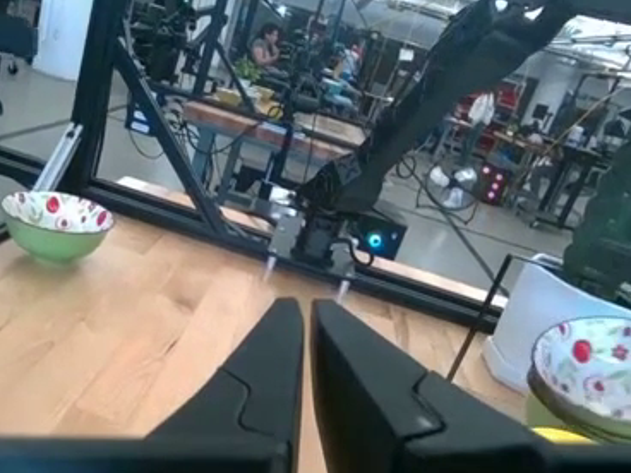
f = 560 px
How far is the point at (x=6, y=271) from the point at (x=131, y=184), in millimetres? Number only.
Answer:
372
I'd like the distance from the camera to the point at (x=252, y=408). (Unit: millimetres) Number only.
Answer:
62
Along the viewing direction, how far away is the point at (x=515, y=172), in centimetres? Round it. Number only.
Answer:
466
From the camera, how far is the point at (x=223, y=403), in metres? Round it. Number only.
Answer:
0.06
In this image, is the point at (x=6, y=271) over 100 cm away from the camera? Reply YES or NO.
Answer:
NO
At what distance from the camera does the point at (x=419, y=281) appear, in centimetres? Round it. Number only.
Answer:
85
